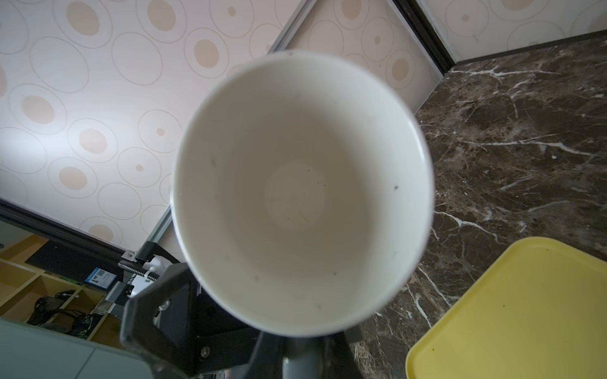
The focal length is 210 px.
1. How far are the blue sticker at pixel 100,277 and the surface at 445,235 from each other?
Around 38.1 in.
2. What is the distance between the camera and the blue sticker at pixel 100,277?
Around 26.4 in.
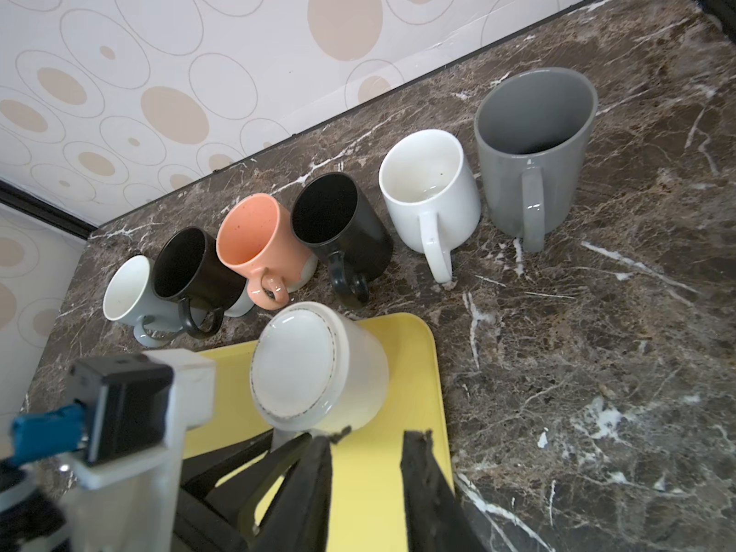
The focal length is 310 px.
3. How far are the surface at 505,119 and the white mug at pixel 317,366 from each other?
Around 9.5 in.
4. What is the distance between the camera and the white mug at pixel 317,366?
Around 8.0 in.
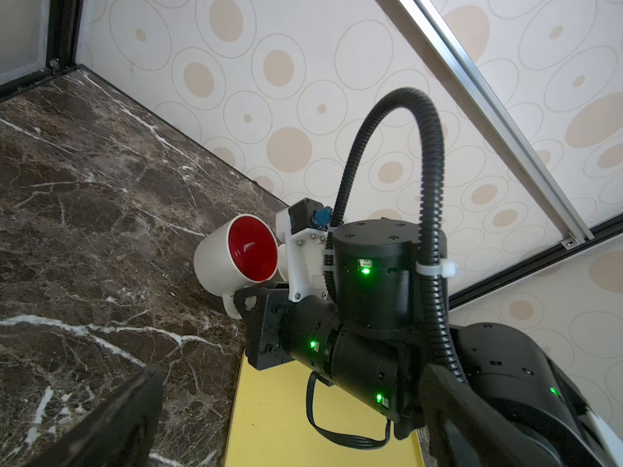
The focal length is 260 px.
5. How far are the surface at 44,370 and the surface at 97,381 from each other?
Around 1.8 in.
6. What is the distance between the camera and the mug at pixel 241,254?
Around 14.2 in.
